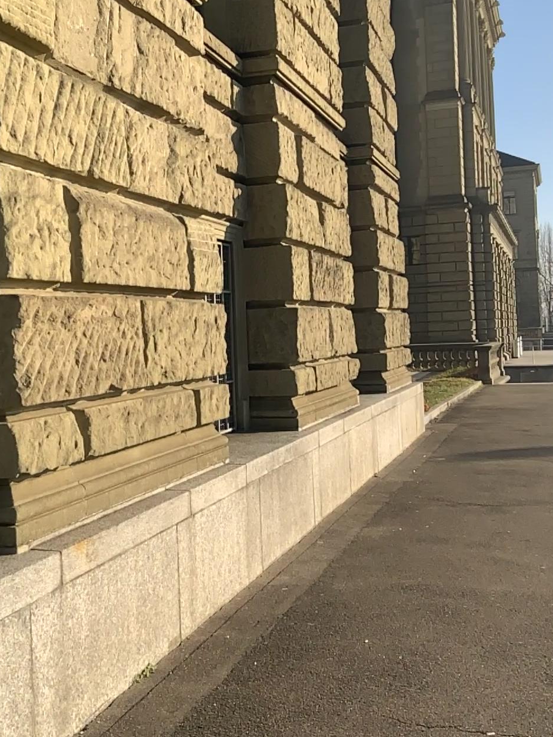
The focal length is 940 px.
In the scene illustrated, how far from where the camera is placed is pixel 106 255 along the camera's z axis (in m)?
4.32

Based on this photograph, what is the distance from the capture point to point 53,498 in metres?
3.92

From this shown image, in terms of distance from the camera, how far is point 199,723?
3748mm

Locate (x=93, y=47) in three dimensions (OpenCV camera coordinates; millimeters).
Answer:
(-881, -1538, 4418)

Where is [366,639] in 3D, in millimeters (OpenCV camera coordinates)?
(436, 1303, 4634)

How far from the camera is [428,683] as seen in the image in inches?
161

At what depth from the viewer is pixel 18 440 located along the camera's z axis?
3.70m

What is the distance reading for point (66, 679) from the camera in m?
3.67

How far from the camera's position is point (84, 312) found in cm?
413

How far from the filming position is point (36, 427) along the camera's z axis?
3793mm

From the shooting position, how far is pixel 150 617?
4.29 m

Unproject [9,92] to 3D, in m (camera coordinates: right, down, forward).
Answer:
(-1.08, -1.12, 3.73)
